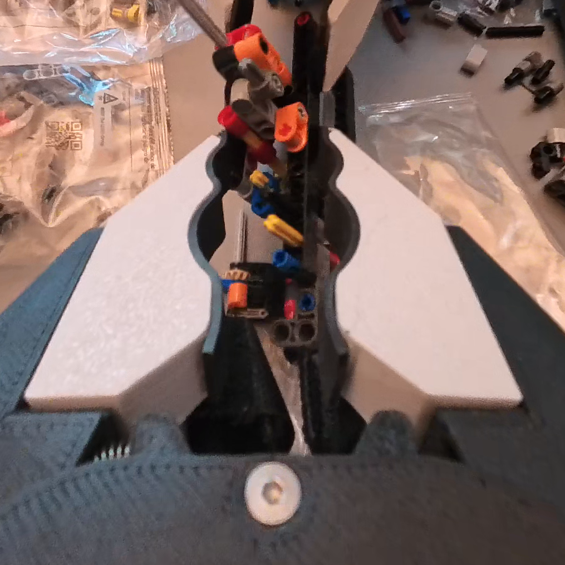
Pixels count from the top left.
Report the depth value at the surface at x=149, y=154. Use a full sentence.
Answer: The photo places the surface at x=149, y=154 at a depth of 21.4cm.
What's the length of the vector from the surface at x=507, y=143 to the surface at x=540, y=372? Use a full sentence.
Answer: The 3D distance between the surface at x=507, y=143 and the surface at x=540, y=372 comes to 18.5cm.
Is it the surface at x=465, y=294 or the surface at x=316, y=527 that's farther from the camera? Use a full sentence.
Answer: Of the surface at x=465, y=294 and the surface at x=316, y=527, the one sitting further away is the surface at x=465, y=294.
Please determine whether the surface at x=507, y=143 is closer to the camera than the surface at x=540, y=372.
Answer: nope
From where this photo was taken, how far away is the surface at x=401, y=89? Use a full sentence.
Answer: The surface at x=401, y=89 lies at roughly 22.3cm from the camera.
What's the distance from my viewpoint to the surface at x=93, y=171? Use a full sentence.
Answer: From the lens, the surface at x=93, y=171 is about 20.8cm away.
